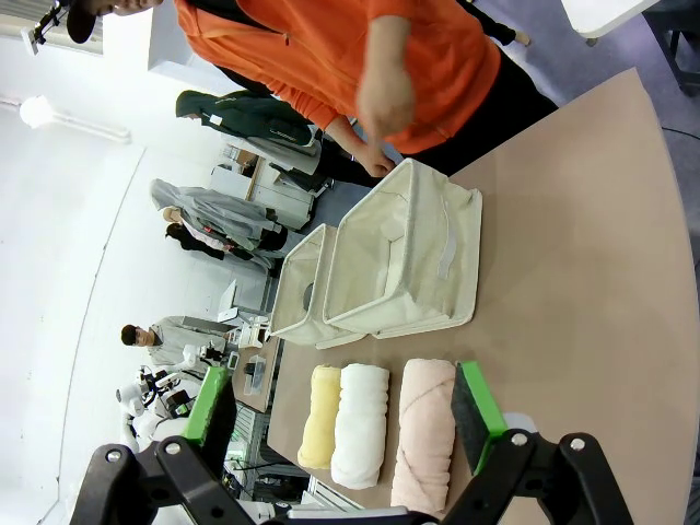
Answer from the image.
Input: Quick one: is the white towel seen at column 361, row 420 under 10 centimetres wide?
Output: Yep
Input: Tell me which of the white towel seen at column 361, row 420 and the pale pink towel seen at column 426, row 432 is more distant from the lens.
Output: The white towel
